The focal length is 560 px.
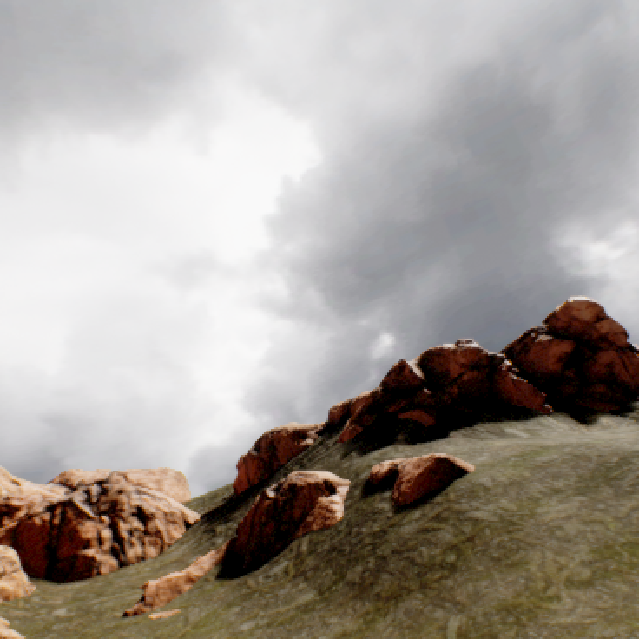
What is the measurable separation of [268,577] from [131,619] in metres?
5.76

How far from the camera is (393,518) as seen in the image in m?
18.6

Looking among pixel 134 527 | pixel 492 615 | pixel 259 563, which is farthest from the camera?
pixel 134 527

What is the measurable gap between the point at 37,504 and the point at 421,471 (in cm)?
2688

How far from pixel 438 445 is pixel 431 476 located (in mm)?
5899

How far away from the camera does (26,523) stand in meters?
33.4

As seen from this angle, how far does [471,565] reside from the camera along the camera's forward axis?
560 inches

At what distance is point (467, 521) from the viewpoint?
16122mm

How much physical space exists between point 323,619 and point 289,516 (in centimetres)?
854

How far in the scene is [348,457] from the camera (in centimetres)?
2767

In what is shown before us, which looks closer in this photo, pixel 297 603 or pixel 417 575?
pixel 417 575

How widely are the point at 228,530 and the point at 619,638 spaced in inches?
951

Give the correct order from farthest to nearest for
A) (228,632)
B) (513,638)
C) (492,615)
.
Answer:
(228,632)
(492,615)
(513,638)

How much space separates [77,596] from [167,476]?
45.7 metres

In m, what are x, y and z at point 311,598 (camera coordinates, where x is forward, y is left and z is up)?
(16.71, 0.20, -8.79)

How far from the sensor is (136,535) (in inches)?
1316

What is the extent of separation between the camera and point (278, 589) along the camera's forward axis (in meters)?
18.5

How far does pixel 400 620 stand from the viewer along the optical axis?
1300cm

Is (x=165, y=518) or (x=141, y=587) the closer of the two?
(x=141, y=587)

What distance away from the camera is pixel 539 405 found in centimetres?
2884

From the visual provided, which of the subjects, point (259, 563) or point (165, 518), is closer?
point (259, 563)

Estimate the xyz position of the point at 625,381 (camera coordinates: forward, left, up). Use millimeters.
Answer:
(33396, -19209, -4118)

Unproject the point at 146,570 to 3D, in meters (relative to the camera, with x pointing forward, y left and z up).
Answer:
(29.69, 9.24, -13.81)
